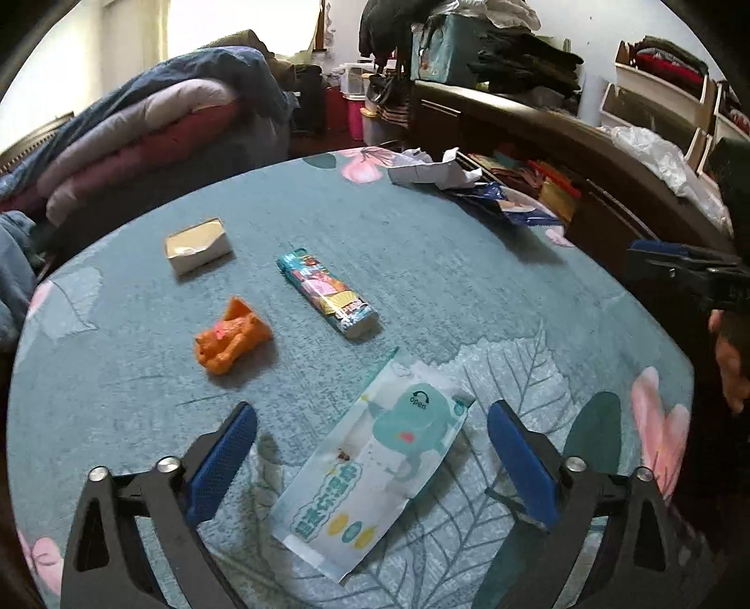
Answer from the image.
1. If a cursor moved straight across the picture from right to left, would it pass the orange wrapper before the wet-wipe packet at x=371, y=472?
Options: yes | no
no
2. To centre the orange wrapper, which direction would be counterproductive to pan, left or right?
Options: right | left
right
3. If rows were numbered upward starting from the bottom edge, which of the orange wrapper or the wet-wipe packet at x=371, y=472 would be in a lower-numbered row?
Options: the wet-wipe packet | the orange wrapper
the wet-wipe packet
